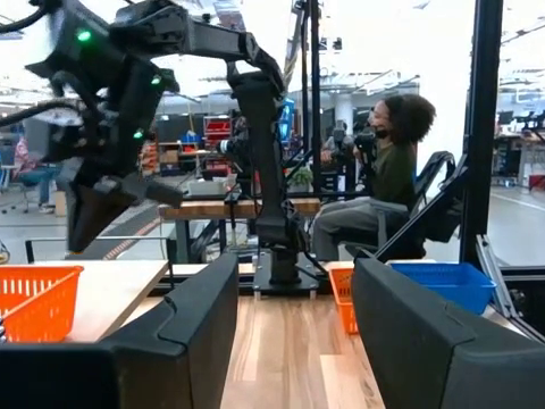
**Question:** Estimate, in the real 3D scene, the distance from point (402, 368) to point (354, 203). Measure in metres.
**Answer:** 1.948 metres

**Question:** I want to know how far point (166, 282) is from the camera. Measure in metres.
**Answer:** 0.763 metres

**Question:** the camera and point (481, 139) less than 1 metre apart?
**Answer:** yes

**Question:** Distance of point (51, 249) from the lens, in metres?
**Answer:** 3.618 metres

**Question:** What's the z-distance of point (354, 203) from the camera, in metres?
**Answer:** 1.977 metres

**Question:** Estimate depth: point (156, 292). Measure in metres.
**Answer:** 0.735 metres

